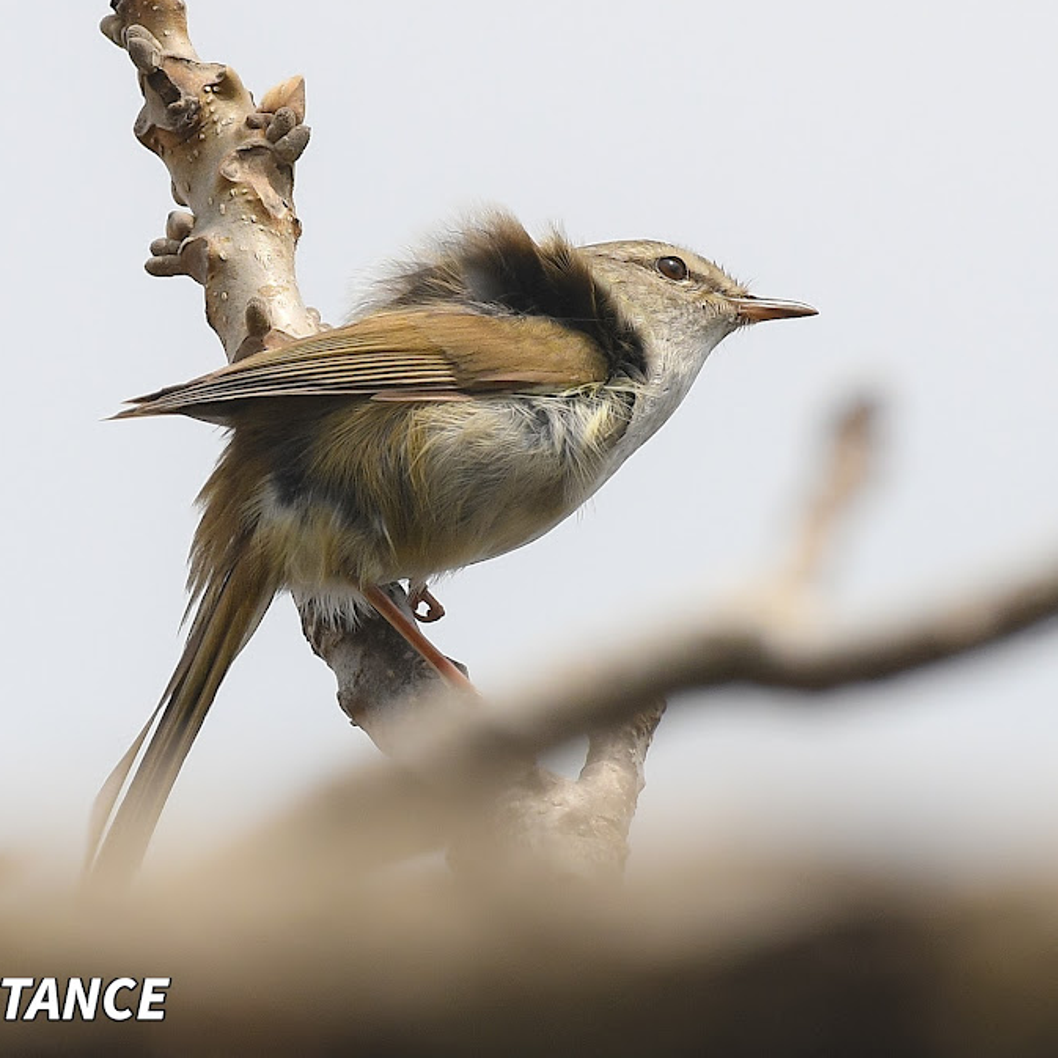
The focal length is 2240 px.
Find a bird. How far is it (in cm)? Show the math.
Location: (422, 450)
Edge pixels: (88, 859), (686, 249)
Apparent span = sqrt((686 - 88)^2 + (859 - 249)^2) = 854 px
Actual span: about 10.8 cm
Depth = focal length * actual span / apparent span = 2240 * 10.8 / 854 = 28.3 cm
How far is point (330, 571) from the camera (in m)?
0.278
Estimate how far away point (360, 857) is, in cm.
13.1
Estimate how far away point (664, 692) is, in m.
0.143
